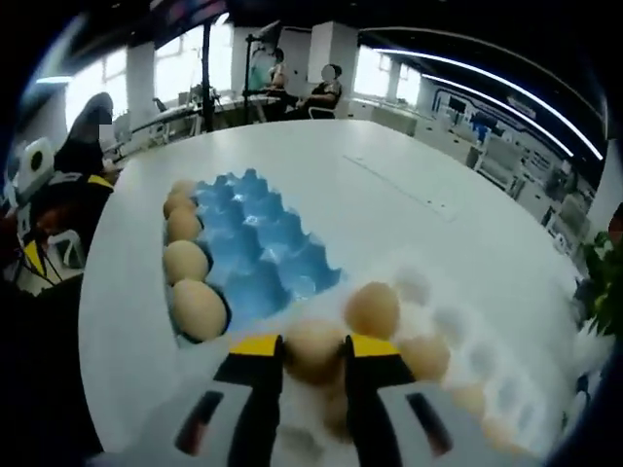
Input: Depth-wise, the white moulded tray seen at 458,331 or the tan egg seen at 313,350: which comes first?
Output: tan egg
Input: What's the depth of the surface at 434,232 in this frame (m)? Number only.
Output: 0.279
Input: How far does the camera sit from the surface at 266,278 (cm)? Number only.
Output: 16.5
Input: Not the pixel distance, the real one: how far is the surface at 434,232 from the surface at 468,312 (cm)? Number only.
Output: 16.3
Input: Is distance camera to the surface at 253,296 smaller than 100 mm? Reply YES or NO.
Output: NO
